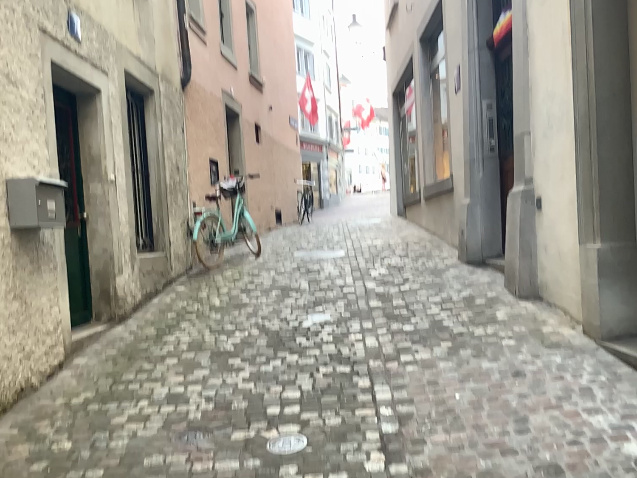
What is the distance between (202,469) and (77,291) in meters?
2.39

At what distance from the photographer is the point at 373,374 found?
3960 mm

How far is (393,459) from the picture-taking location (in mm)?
2838

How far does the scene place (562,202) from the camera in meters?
4.70

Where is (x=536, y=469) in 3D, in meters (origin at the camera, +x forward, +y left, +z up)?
(2.60, -0.85, -0.90)

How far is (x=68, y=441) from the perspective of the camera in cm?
324

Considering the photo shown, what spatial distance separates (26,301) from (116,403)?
0.89 m

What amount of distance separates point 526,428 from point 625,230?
1.70 metres

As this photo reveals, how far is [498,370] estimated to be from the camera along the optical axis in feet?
12.4

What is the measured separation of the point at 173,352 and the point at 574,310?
9.03ft

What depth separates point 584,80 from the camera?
4116 mm

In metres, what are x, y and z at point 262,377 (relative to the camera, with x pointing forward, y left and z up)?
(4.04, 0.33, -0.82)

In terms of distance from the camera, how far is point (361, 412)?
3.39 m

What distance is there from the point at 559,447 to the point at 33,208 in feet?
10.2

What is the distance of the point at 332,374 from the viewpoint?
158 inches

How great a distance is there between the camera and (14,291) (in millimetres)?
3929

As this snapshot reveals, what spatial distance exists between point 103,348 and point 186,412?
155 centimetres

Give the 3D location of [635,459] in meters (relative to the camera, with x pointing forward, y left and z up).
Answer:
(2.58, -1.23, -0.86)
